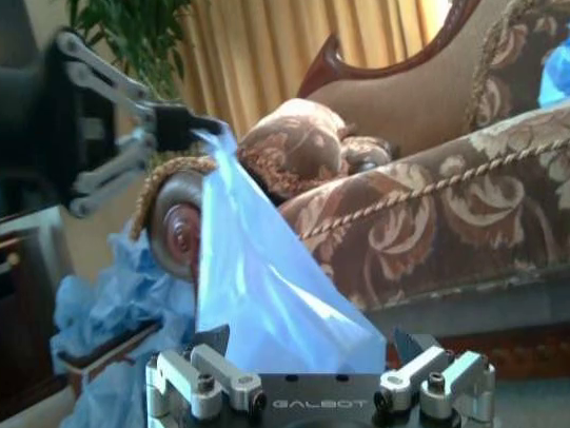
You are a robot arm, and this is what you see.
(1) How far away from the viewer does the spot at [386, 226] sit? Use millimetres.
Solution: Estimated at 697 mm.
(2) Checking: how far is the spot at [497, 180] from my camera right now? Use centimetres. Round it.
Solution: 62 cm or so.
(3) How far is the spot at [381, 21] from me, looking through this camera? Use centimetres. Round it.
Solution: 214 cm from the camera.
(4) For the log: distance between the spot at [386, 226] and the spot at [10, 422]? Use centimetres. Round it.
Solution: The distance is about 179 cm.
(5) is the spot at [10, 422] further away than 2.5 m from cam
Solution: No
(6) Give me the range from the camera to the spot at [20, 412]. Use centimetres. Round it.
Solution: That's 158 cm.
